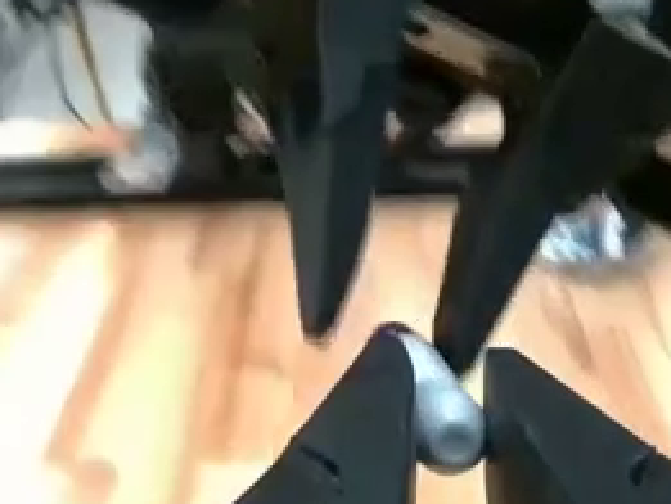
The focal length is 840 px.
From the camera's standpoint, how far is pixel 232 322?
1.790ft

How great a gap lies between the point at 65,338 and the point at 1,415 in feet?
0.24

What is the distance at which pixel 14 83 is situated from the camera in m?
3.38

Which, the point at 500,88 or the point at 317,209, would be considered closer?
the point at 317,209

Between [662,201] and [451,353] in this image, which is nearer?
[451,353]

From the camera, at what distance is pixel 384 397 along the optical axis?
8.8 centimetres

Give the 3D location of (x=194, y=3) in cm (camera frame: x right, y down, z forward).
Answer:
(-3.4, -6.0, 20.2)

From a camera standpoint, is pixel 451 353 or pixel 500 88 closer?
pixel 451 353

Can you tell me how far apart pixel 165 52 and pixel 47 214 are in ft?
0.57

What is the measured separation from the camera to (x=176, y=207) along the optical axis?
0.68m

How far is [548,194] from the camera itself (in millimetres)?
159

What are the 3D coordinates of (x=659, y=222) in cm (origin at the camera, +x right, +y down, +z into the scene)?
(8.9, -0.8, 22.2)

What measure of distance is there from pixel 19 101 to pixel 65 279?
2.92m

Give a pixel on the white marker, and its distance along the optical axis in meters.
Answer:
(443, 420), 0.097 meters

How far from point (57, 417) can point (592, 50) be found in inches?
15.75

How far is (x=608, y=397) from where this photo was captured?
18.14 inches

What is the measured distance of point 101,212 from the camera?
2.252 feet

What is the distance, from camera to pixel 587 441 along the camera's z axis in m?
0.08
